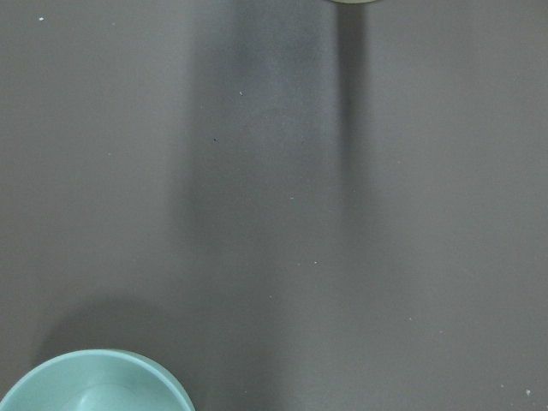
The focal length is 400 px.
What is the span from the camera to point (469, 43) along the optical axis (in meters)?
0.328

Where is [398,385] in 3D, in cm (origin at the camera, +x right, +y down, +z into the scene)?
(9.2, 13.5, 29.4)

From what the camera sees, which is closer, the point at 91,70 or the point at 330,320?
the point at 330,320

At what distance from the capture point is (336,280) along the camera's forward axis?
304 millimetres

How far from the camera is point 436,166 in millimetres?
315

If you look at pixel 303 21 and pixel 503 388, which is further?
pixel 303 21

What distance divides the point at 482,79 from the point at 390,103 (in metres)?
0.079

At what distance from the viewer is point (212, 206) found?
31.2cm

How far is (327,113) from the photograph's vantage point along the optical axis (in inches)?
12.64

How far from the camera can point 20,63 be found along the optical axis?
0.328m

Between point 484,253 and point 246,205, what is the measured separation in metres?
0.189

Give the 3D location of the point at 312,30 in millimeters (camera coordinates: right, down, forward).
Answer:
(32, -145, 330)

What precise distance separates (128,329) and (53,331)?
5.7cm

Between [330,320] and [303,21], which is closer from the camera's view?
[330,320]

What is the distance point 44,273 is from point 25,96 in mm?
146

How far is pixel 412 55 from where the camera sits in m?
0.327

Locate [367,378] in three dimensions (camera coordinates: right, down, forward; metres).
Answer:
(0.069, 0.130, 0.295)

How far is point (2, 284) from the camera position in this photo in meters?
0.304

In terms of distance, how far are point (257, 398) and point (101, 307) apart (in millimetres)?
136

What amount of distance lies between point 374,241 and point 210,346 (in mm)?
149

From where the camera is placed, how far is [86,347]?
0.298m
